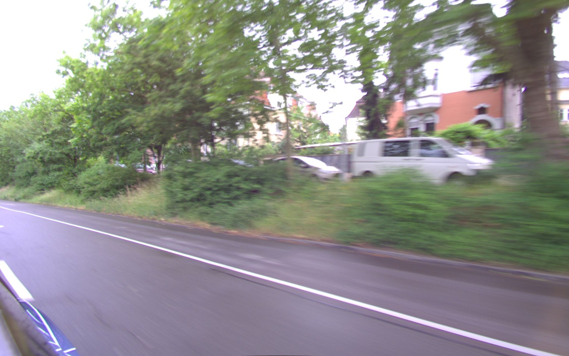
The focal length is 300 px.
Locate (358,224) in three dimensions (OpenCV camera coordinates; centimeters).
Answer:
(208, 122, 784)

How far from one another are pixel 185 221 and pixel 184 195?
1.09m

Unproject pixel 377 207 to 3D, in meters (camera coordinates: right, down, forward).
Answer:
(2.32, 0.69, 7.02)

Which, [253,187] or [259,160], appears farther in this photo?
[259,160]

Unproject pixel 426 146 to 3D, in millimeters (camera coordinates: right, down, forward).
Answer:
(5406, -1073, 10904)

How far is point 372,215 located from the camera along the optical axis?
7787mm

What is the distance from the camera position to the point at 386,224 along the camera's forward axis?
682 cm

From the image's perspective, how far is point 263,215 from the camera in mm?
9810

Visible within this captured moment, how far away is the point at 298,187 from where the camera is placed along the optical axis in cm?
1113

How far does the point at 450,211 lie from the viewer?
19.8 ft

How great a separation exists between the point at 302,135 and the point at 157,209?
24.8 m

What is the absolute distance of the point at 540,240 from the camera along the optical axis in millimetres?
5116

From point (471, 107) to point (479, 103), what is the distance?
1.67 feet

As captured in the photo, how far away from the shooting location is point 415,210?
6132mm

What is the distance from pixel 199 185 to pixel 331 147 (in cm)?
1253

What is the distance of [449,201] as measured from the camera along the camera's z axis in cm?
637

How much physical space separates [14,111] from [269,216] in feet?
233

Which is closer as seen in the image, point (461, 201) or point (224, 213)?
point (461, 201)

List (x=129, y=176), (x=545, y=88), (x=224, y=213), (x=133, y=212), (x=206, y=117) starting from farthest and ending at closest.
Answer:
1. (x=129, y=176)
2. (x=133, y=212)
3. (x=206, y=117)
4. (x=224, y=213)
5. (x=545, y=88)

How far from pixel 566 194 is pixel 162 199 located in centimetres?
1523

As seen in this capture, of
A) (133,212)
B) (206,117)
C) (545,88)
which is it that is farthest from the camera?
(133,212)

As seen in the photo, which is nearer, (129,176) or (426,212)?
(426,212)

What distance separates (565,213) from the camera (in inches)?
191
